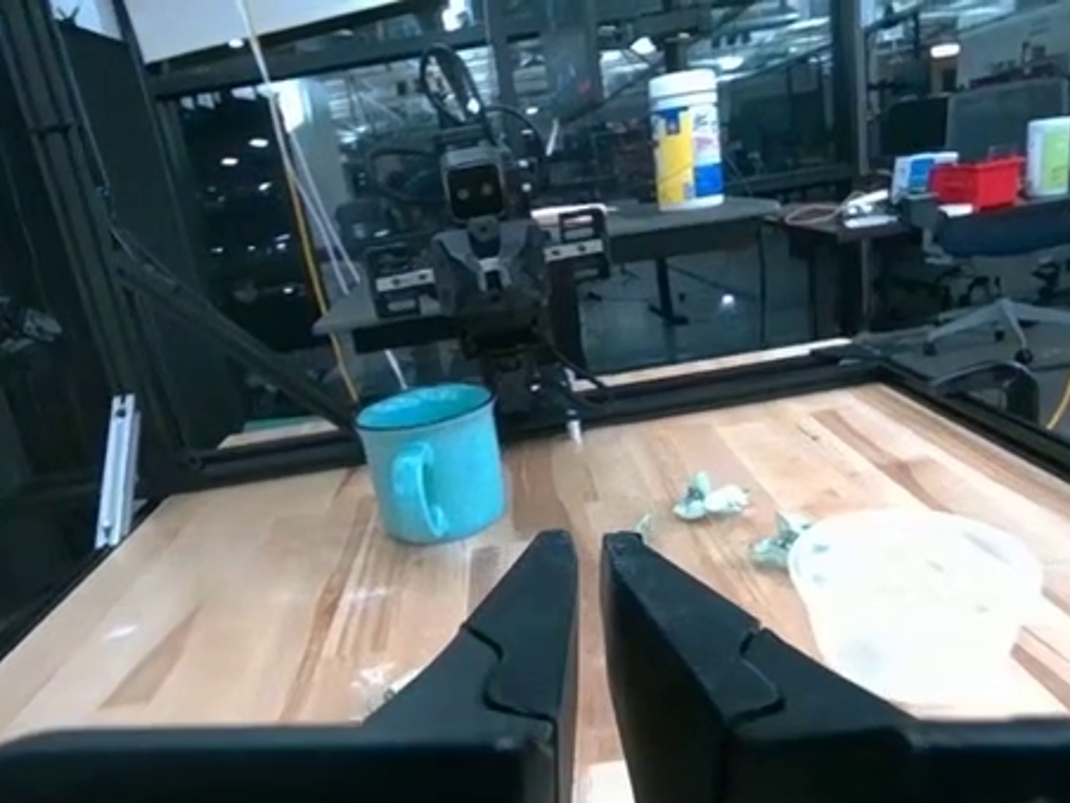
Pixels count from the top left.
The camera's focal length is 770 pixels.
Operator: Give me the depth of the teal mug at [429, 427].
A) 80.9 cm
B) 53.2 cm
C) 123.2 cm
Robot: B
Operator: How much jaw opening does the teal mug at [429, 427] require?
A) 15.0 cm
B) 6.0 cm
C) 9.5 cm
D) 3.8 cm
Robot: C
